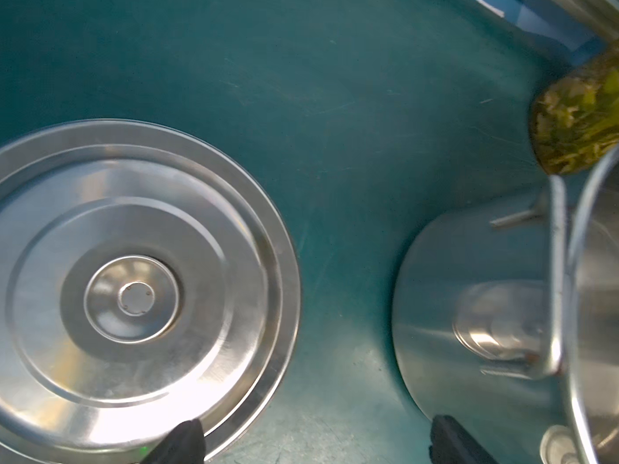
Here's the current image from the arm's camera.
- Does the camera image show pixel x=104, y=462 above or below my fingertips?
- Below.
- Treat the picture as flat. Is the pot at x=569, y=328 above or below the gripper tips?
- Above.
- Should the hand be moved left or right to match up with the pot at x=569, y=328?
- Right.
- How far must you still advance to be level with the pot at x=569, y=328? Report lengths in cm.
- 5.2 cm.
